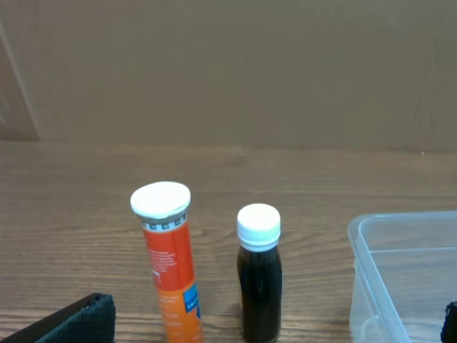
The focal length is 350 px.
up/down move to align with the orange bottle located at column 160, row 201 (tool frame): down: 2 cm
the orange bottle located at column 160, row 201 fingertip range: 13 cm
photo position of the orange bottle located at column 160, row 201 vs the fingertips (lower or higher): higher
